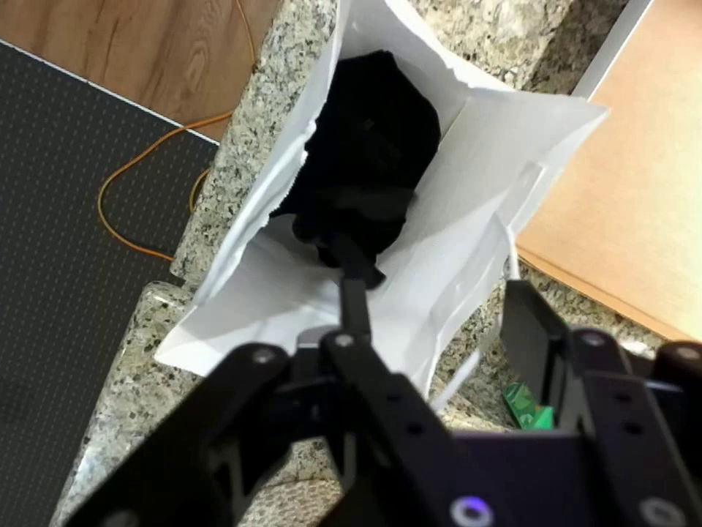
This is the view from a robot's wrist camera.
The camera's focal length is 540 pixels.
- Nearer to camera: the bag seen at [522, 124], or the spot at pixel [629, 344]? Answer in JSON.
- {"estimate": "bag seen at [522, 124]"}
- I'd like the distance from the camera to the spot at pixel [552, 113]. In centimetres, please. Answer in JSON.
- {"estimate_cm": 30.9}
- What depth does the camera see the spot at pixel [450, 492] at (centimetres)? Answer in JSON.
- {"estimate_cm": 7.2}
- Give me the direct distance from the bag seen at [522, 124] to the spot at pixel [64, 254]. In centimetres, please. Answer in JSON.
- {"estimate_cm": 144.4}
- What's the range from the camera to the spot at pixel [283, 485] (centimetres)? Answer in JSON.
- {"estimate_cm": 57.7}
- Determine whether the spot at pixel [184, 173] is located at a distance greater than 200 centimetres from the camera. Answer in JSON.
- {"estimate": false}
